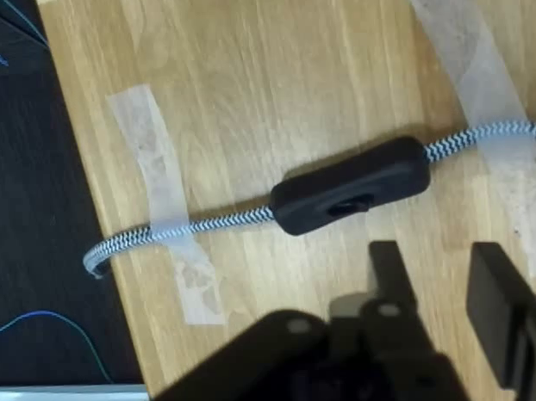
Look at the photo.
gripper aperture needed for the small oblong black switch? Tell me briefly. The span of the small oblong black switch from edge to edge is 0.020 meters.
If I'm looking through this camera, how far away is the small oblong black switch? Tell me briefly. In camera coordinates, the small oblong black switch has a depth of 0.217 meters.
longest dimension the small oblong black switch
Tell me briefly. The longest measurement of the small oblong black switch is around 0.058 meters.
